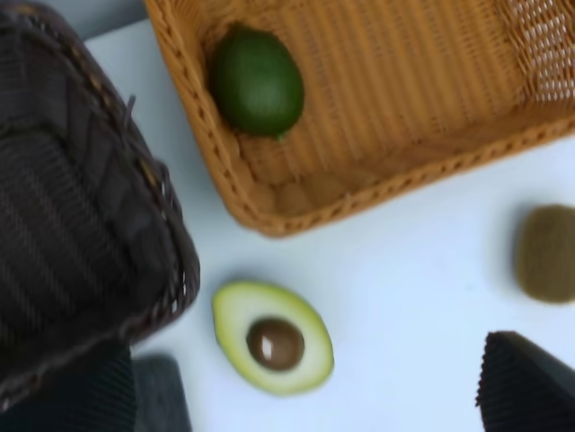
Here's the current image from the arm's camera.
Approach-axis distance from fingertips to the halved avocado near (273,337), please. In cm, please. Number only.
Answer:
19.3
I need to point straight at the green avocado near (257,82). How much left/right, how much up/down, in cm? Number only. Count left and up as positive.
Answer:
(2.4, 2.1)
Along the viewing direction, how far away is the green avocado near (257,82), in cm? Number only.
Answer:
34.2
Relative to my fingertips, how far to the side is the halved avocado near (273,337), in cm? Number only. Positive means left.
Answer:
1.5
